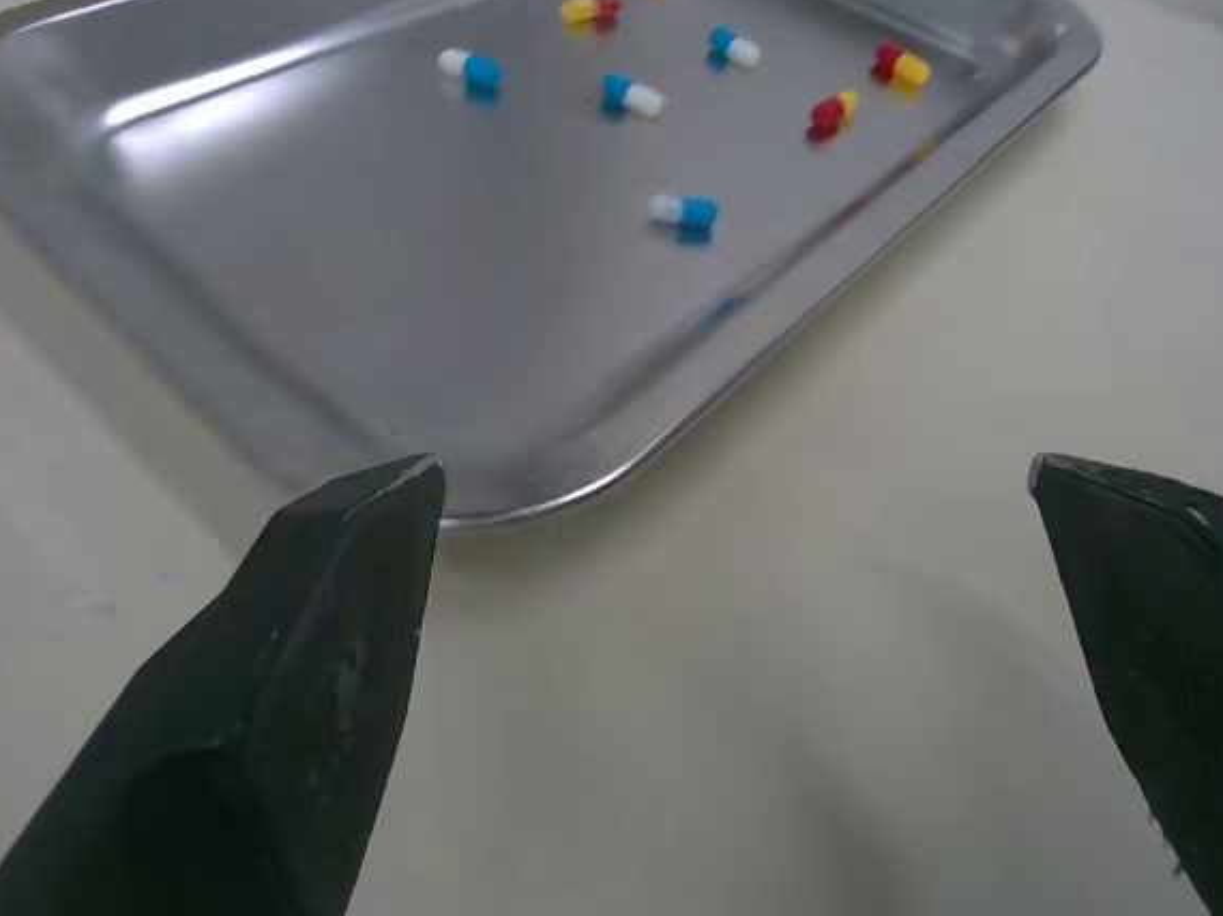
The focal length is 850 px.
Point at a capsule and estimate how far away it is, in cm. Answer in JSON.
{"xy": [629, 95], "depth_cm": 25.7}
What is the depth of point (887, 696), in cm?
14.1
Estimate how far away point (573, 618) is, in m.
0.15
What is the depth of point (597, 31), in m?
0.29
